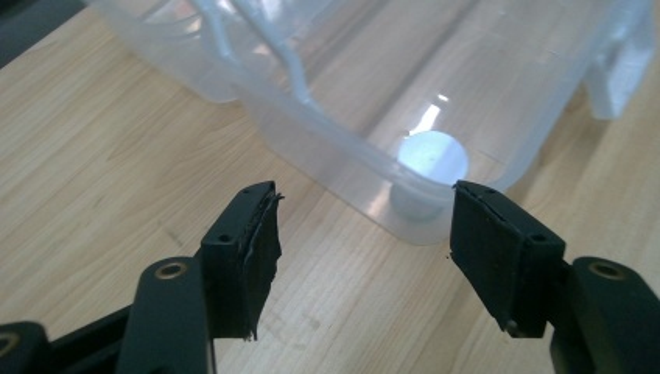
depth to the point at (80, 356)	0.06 meters
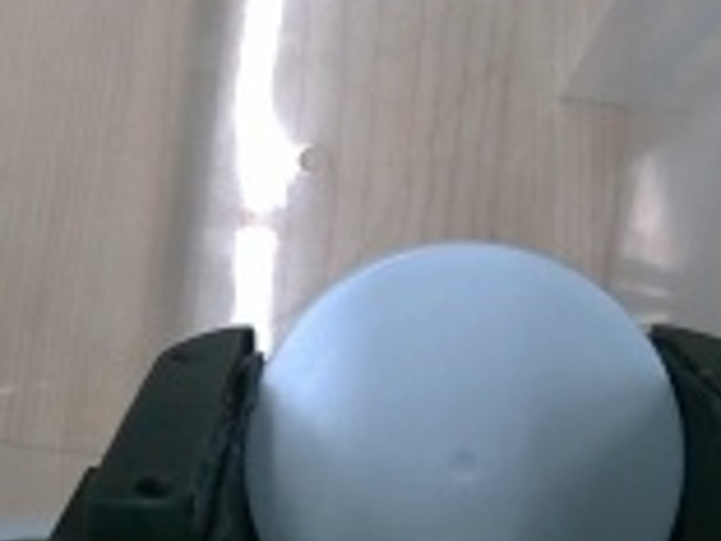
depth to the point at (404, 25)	0.23 meters
